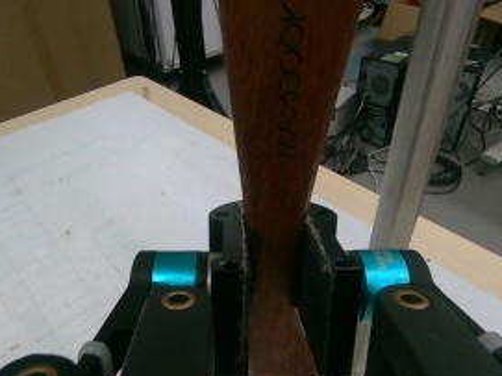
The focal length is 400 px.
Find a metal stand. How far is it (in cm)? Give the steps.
Location: (439, 25)
Endpoints: (399, 116), (443, 129)
Apparent span = sqrt((443 - 399)^2 + (129 - 116)^2) = 46 px
Real span ≈ 1.8 cm
Depth = focal length * real span / apparent span = 400 * 1.8 / 46 = 15.7 cm
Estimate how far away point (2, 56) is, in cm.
171.1
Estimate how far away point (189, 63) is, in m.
1.52
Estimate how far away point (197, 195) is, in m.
0.49
